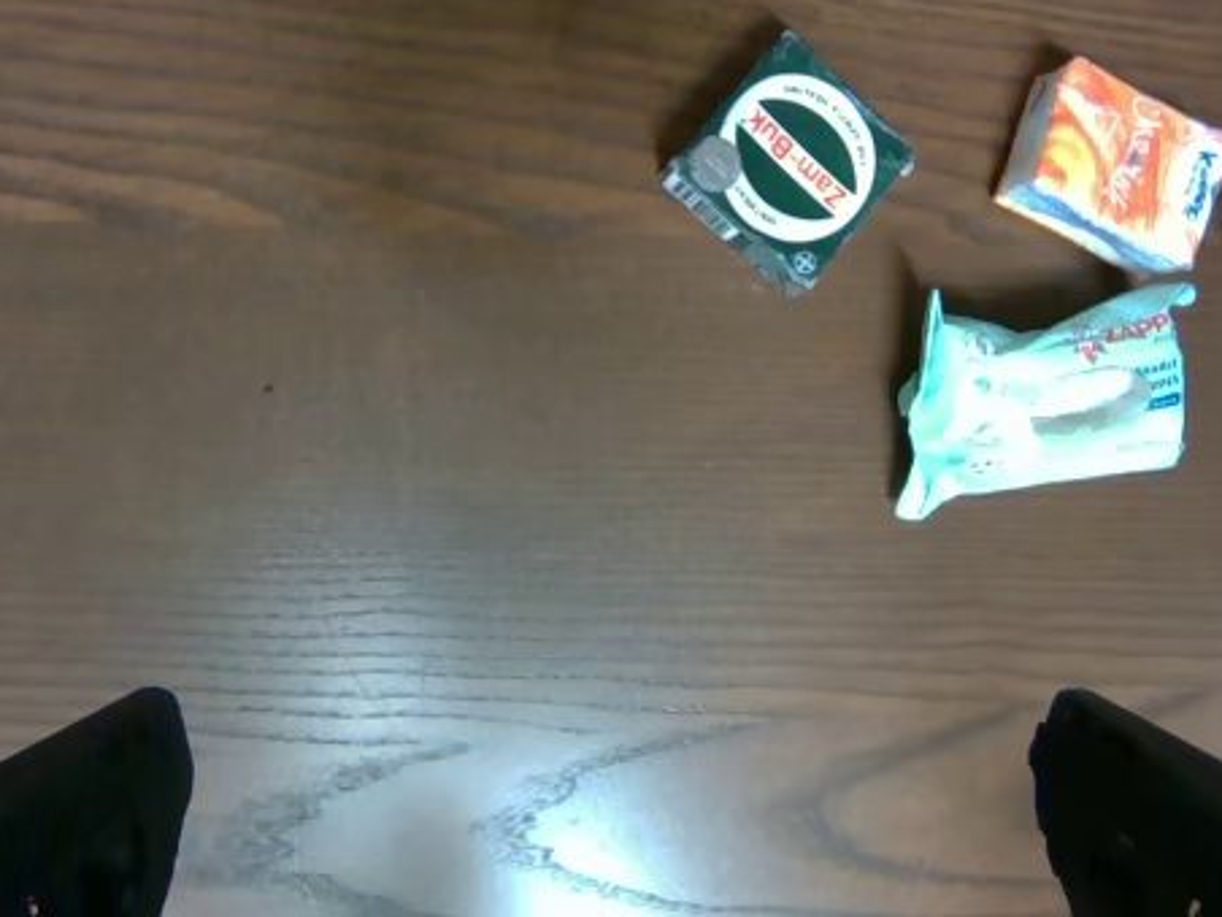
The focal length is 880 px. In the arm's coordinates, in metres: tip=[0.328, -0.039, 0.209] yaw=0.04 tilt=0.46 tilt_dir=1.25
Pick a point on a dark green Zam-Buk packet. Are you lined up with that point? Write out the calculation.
Dark green Zam-Buk packet: pixel (793, 160)
Spot straight below the gripper: (490, 510)
Offset right in the image: about 0.099 m
Offset up in the image: about 0.121 m
Image right, in the arm's axes = (cos(yaw), sin(yaw)) = (cos(0.04), sin(0.04)) = (0.999, 0.040)
Image up, in the arm's axes = (-sin(yaw), cos(yaw)) = (-0.040, 0.999)
Move = offset right * image right + offset up * image up = 0.099 * (0.999, 0.040) + 0.121 * (-0.040, 0.999) = (0.094, 0.125) m
Goal = tip + move = (0.328, -0.039) + (0.094, 0.125) = (0.422, 0.086) m
Distance to move = sqrt(0.094^2 + 0.125^2) = 0.156 m
Lined up (within 0.02 m)? 0.156 >= 0.02, so no
